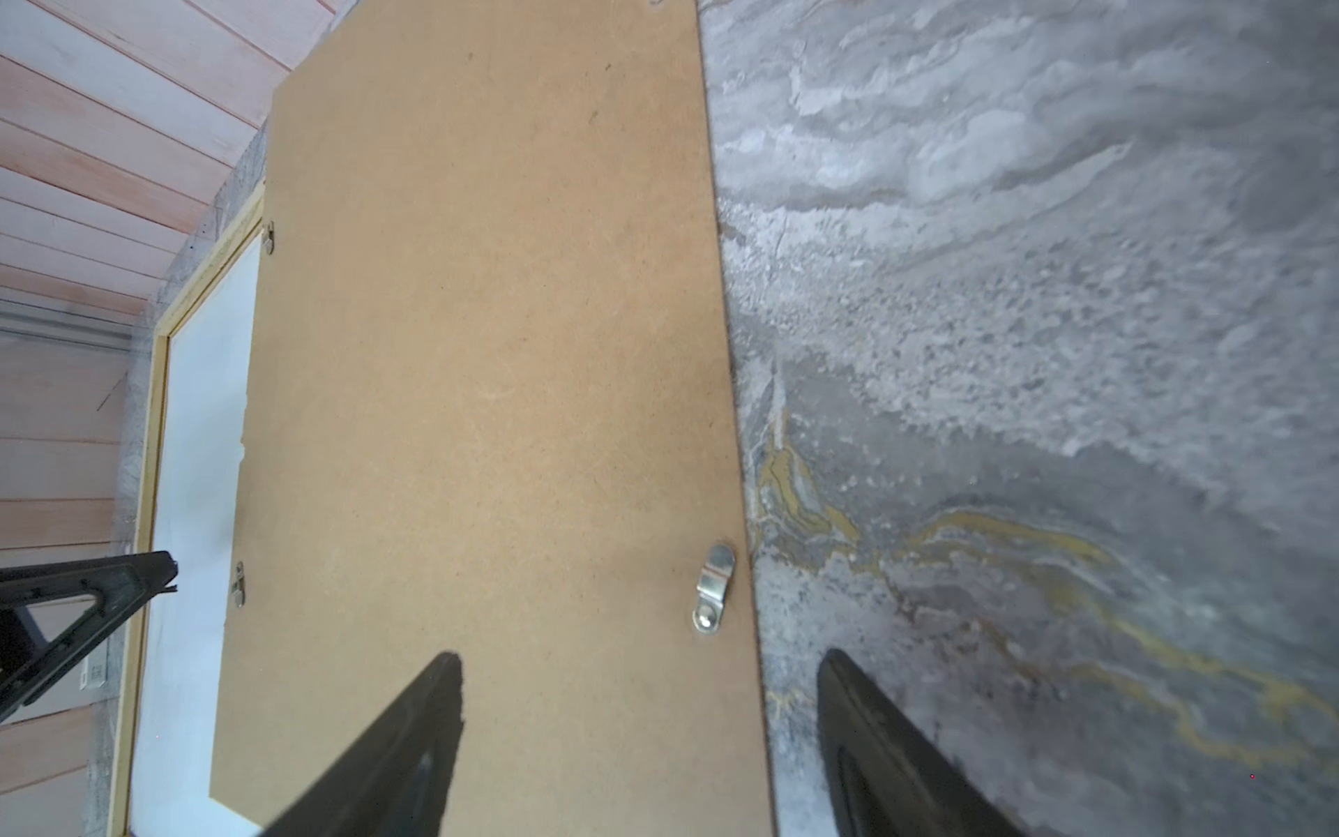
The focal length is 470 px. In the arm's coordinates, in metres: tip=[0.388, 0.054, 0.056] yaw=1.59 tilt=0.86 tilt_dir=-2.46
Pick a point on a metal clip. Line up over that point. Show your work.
Metal clip: pixel (718, 568)
Where the gripper would land: (719, 630)
Offset right in the image: about 0.000 m
Offset up in the image: about 0.015 m
Image right, in the arm's axes = (cos(yaw), sin(yaw)) = (cos(1.59), sin(1.59)) = (-0.019, 1.000)
Image up, in the arm's axes = (-sin(yaw), cos(yaw)) = (-1.000, -0.019)
Move = offset right * image right + offset up * image up = 0.000 * (-0.019, 1.000) + 0.015 * (-1.000, -0.019) = (-0.015, 0.000) m
Goal = tip + move = (0.388, 0.054) + (-0.015, 0.000) = (0.373, 0.054) m
Length of the move = sqrt((-0.015)^2 + 0.000^2) = 0.015 m
Lined up already (within 0.02 m)? 0.015 < 0.02, so yes
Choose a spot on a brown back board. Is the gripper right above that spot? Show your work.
Brown back board: pixel (490, 498)
Where the gripper would land: (719, 630)
Offset right in the image: about -0.088 m
Offset up in the image: about 0.034 m
Image right, in the arm's axes = (cos(yaw), sin(yaw)) = (cos(1.59), sin(1.59)) = (-0.019, 1.000)
Image up, in the arm's axes = (-sin(yaw), cos(yaw)) = (-1.000, -0.019)
Move = offset right * image right + offset up * image up = -0.088 * (-0.019, 1.000) + 0.034 * (-1.000, -0.019) = (-0.032, -0.089) m
Goal = tip + move = (0.388, 0.054) + (-0.032, -0.089) = (0.356, -0.035) m
Length of the move = sqrt((-0.032)^2 + (-0.089)^2) = 0.095 m
Lined up (within 0.02 m)? 0.095 >= 0.02, so no
